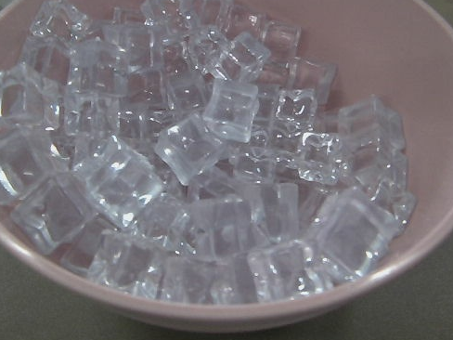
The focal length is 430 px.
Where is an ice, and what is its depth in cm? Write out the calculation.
Pixel: (54, 211)
Opposite edges: (26, 234), (82, 187)
Size in the image = √((82 - 26)² + (234 - 187)²) = 73 px
True size ≈ 2.5 cm
Distance = focal length · true size / size in the image = 430 · 2.5 / 73 = 14.7 cm
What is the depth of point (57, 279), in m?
0.11
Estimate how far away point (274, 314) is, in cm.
10.8
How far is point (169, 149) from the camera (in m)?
0.19
